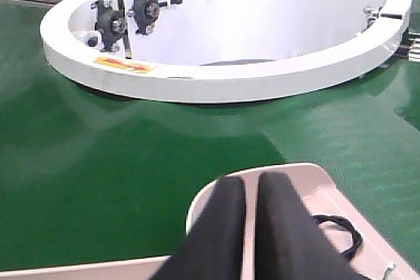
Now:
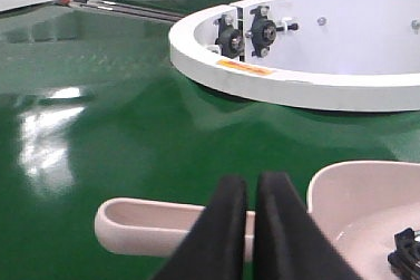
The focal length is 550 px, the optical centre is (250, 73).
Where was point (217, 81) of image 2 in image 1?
[97, 81]
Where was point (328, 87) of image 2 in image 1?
[209, 81]
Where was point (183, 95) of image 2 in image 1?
[61, 97]
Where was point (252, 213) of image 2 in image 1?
[129, 260]
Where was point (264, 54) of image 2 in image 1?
[149, 31]
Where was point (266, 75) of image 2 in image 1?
[148, 72]
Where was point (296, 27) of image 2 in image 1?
[180, 1]
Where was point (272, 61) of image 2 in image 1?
[158, 38]
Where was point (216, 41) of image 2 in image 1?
[96, 26]
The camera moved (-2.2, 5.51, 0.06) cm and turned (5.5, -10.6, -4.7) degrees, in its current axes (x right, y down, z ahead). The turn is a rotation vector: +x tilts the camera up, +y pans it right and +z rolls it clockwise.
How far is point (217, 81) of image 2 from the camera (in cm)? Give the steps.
Match in image 1: (97, 81)
Lens distortion: small
Corrected for the turn = (97, 81) rotated by (-5.5, 10.6, 4.7) degrees = (200, 125)
Shift in y = 125 − 81 = 44 px
Pixels from centre = 125 − 73 = 52 px
Depth = (focal length × move down − pixels from centre × move ahead) / shift = (550 × 5.51 − 52 × 0.06) / 44 = (3030.5 − 3.12) / 44 = 3027.38 / 44 = 68.8 cm
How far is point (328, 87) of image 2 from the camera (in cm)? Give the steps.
Match in image 1: (209, 81)
Lens distortion: small
Corrected for the turn = (209, 81) rotated by (-5.5, 10.6, 4.7) degrees = (308, 135)
Shift in y = 135 − 87 = 48 px
Pixels from centre = 135 − 73 = 62 px
Depth = (focal length × move down − pixels from centre × move ahead) / shift = (550 × 5.51 − 62 × 0.06) / 48 = (3030.5 − 3.72) / 48 = 3026.78 / 48 = 63.1 cm
